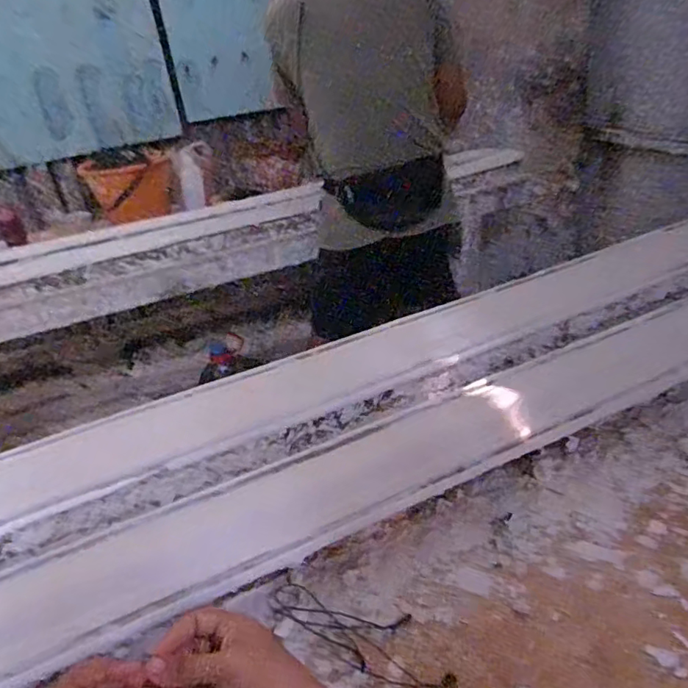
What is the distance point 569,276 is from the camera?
957 mm

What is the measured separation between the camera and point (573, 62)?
1933 millimetres

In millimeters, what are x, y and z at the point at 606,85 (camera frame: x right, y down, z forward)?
(870, -855, 1861)

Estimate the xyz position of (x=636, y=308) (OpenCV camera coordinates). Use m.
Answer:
(0.462, -0.055, 0.870)

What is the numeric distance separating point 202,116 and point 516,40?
1.233 metres

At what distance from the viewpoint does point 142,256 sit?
1.405 meters

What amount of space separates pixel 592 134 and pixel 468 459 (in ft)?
5.768

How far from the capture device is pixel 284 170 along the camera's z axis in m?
1.901

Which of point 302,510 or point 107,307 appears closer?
point 302,510

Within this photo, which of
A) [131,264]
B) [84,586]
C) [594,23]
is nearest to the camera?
[84,586]

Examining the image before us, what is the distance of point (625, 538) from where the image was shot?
0.543 meters

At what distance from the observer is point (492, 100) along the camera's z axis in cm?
218.2

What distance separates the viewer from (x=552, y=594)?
1.640ft

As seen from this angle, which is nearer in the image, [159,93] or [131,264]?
[131,264]

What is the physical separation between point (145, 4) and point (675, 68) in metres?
1.797

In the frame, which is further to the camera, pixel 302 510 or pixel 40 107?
pixel 40 107

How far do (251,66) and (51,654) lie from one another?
7.536 feet

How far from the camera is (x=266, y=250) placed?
1541 mm

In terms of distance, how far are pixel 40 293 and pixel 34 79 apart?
1.036 metres

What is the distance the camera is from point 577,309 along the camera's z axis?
892 mm

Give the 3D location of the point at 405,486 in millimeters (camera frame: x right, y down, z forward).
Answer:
(63, 148, 558)

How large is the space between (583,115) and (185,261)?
1.470 meters

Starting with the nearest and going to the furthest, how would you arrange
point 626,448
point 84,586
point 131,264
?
1. point 84,586
2. point 626,448
3. point 131,264
